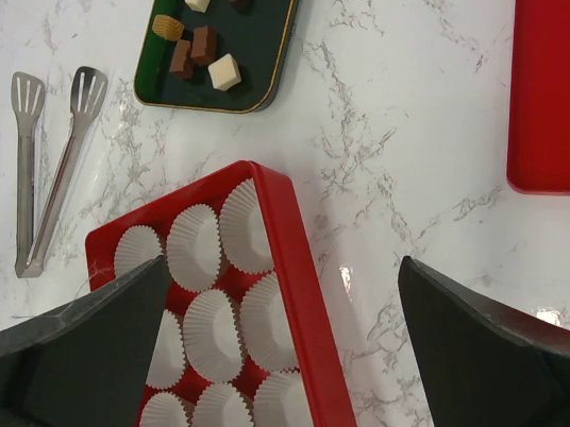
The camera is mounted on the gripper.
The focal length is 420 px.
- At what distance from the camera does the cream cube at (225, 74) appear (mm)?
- 399 mm.
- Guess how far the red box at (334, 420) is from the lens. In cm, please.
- The red box at (334, 420) sits about 28.7 cm away.
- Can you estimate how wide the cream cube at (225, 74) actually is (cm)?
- 3.0 cm or so.
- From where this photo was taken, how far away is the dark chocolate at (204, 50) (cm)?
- I'd estimate 41.9 cm.
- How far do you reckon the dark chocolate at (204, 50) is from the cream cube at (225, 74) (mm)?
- Roughly 45 mm in a straight line.
